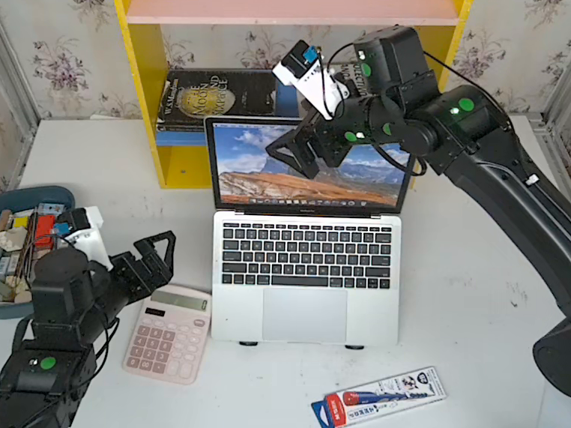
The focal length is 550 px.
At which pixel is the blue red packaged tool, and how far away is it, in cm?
(396, 393), 83.6 cm
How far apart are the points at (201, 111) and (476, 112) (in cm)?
59.8
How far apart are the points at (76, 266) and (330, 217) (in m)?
0.414
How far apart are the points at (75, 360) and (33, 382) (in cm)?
4.4
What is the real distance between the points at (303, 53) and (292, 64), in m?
0.018
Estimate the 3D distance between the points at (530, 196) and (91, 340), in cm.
49.8
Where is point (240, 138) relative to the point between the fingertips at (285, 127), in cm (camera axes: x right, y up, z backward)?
-6.3, -1.3, -2.2
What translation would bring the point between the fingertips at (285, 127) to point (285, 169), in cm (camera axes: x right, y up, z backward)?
0.1, -5.7, -7.0
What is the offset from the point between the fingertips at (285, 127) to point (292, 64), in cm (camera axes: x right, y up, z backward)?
0.5, 6.4, 12.2
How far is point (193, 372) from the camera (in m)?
0.859
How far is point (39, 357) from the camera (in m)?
0.577
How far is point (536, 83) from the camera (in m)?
1.224
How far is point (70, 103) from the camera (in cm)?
123.7
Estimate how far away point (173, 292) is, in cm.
91.6
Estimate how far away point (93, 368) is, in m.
0.610
